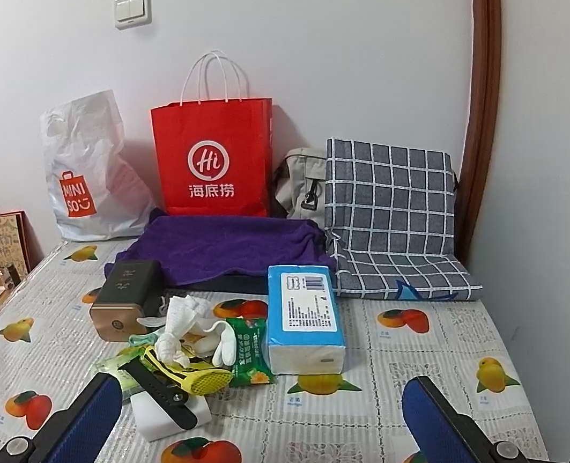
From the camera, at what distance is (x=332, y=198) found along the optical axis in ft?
1.954

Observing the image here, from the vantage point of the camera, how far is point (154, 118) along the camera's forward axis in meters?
0.608

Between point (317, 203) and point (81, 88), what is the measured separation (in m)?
0.650

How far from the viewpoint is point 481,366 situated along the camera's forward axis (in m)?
0.378

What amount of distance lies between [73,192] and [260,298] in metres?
0.449

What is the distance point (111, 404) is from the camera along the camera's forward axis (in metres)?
0.087

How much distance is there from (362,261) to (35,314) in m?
0.593

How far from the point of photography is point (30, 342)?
1.255 ft

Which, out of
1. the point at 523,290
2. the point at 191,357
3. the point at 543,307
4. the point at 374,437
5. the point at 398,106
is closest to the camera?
the point at 374,437

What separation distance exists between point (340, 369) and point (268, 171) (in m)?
0.434

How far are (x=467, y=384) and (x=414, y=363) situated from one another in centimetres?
8.3

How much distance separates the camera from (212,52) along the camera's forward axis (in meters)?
0.649

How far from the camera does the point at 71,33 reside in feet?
1.957

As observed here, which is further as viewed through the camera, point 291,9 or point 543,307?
point 291,9

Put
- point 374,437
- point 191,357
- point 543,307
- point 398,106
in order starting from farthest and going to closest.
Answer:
point 398,106, point 543,307, point 191,357, point 374,437

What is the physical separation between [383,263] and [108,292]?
45.8 cm

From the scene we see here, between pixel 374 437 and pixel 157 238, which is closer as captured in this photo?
pixel 374 437

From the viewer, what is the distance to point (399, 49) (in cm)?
63.7

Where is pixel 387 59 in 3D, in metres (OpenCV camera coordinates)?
(0.231, -0.394, 0.650)

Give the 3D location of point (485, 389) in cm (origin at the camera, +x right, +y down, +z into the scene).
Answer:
(26.9, 19.4, 34.0)

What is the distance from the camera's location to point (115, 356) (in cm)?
38.2

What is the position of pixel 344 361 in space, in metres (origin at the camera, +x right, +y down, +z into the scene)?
(0.078, 0.164, 0.396)
